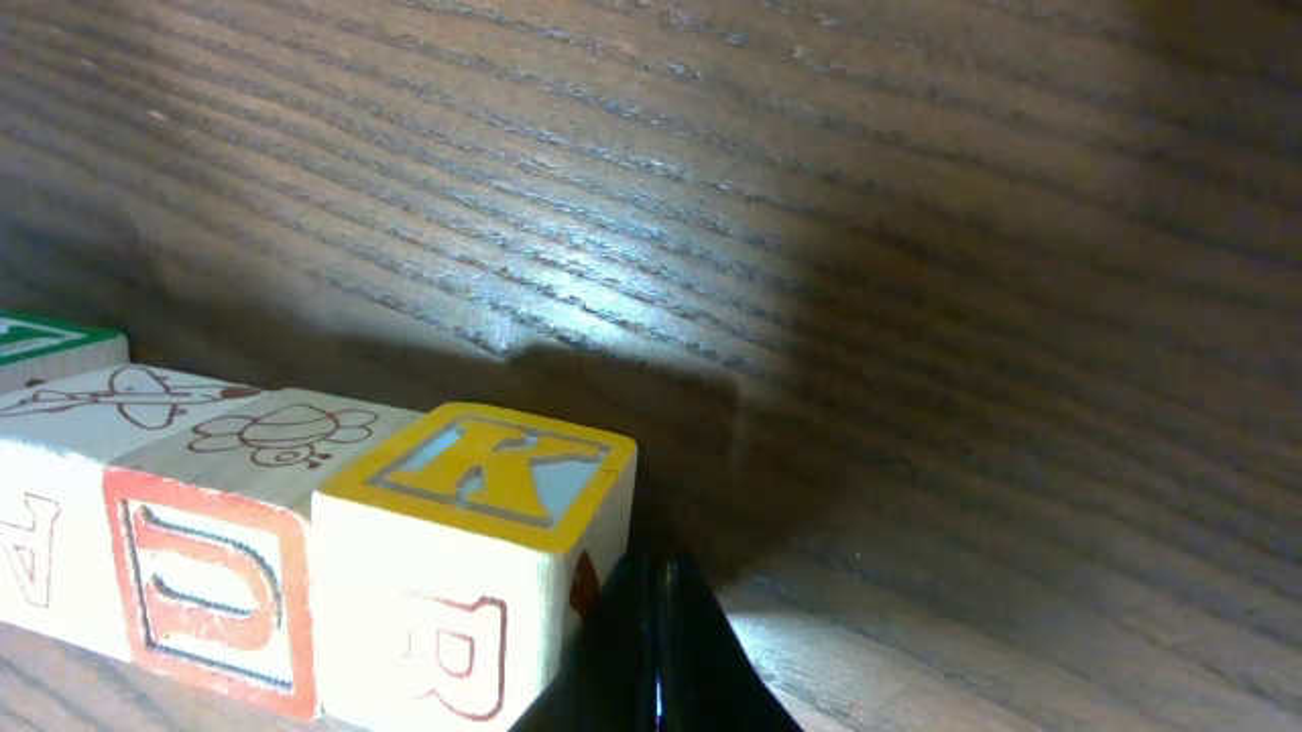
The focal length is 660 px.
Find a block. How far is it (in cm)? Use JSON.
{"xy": [206, 505], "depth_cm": 7.8}
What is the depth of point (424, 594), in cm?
7.2
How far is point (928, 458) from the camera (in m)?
0.084
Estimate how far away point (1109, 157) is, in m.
0.070
